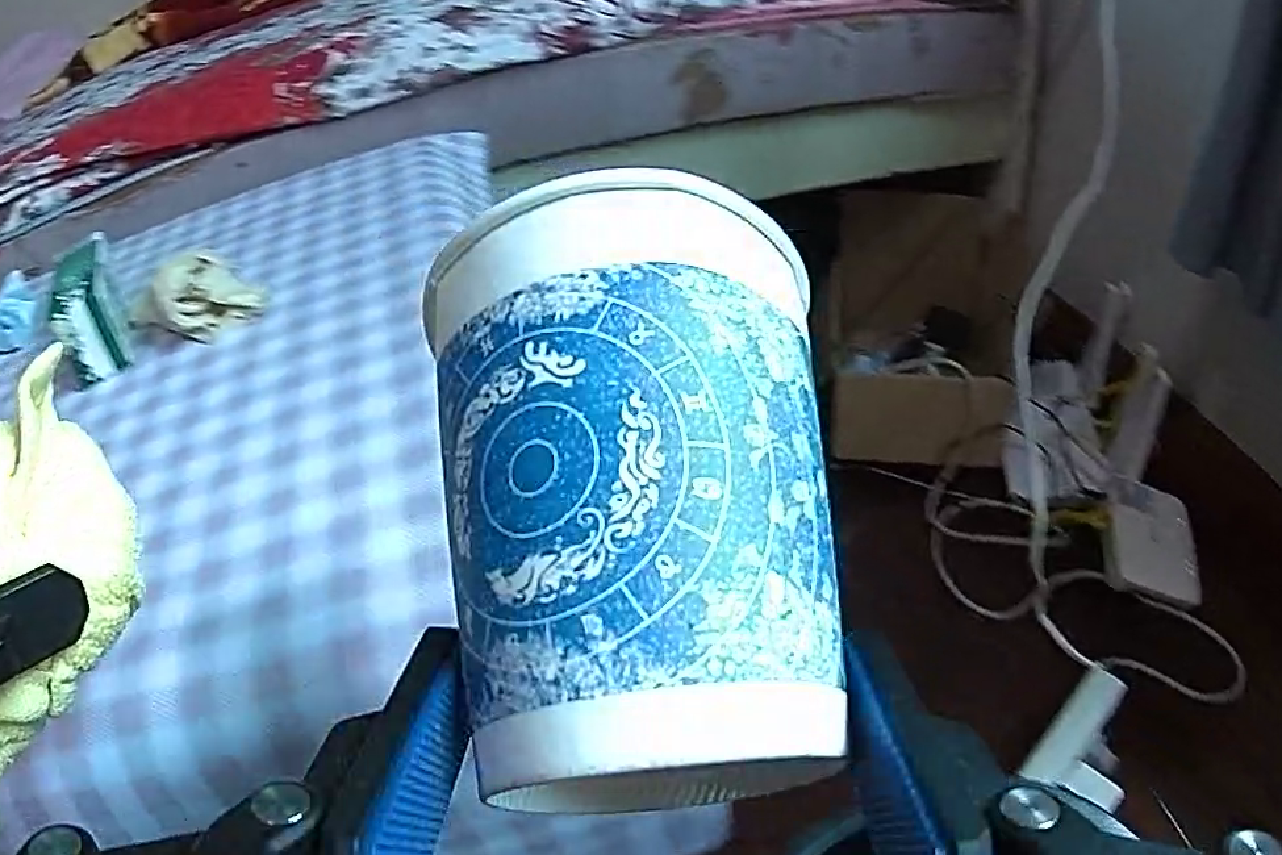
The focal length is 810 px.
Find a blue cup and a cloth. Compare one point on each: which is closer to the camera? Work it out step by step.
Blue cup: at (643, 570), depth ≈ 9.1 cm
Cloth: at (197, 291), depth ≈ 39.5 cm
Depths: 9.1 < 39.5
Answer: blue cup
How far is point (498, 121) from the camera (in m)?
0.703
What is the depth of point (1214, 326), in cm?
73.1
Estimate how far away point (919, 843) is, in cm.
7.4
